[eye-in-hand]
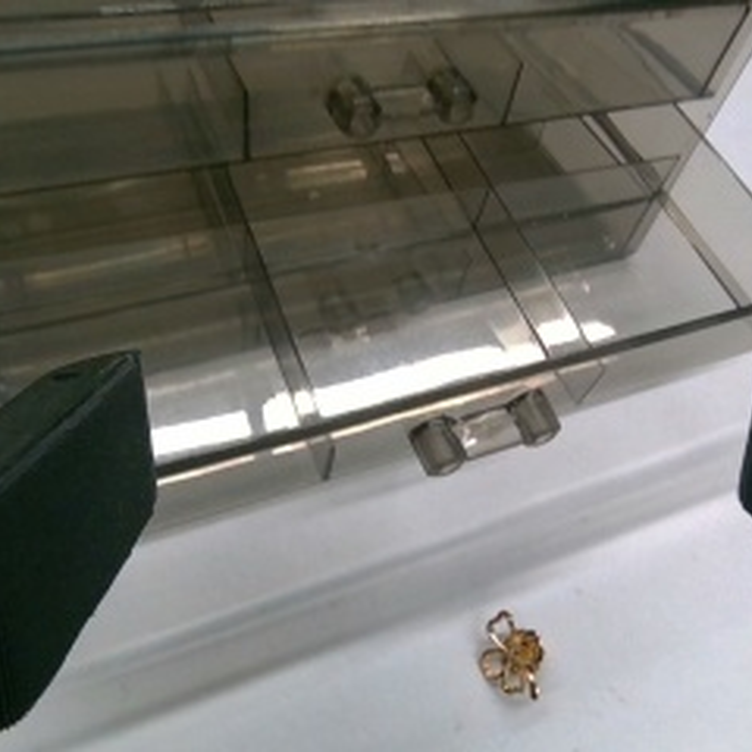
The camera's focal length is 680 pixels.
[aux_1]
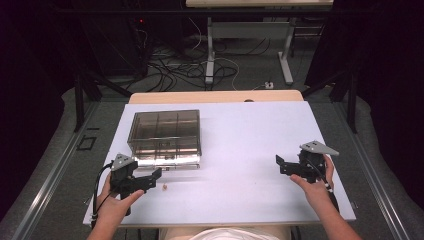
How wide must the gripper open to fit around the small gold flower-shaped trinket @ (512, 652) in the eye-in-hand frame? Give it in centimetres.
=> 1.5 centimetres
